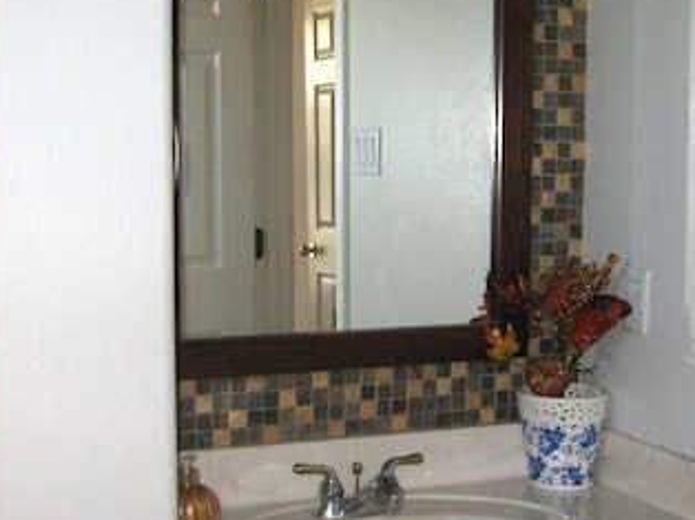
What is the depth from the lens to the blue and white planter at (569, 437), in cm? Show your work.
Edges: (576, 382), (576, 492)
Actual size across the view ≈ 19.3 cm
Apparent size = 492 - 382 = 110 px
Focal length ≈ 1360 px
Distance from the camera = focal length · actual size / apparent size = 1360 · 19.3 / 110 = 238.6 cm
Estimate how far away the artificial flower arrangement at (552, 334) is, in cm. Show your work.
Edges: (475, 318), (628, 317)
Actual size across the view ≈ 27.0 cm
Apparent size = √((628 - 475)² + (318 - 317)²) = 153 px
Distance from the camera = focal length · actual size / apparent size = 1360 · 27.0 / 153 = 240.0 cm
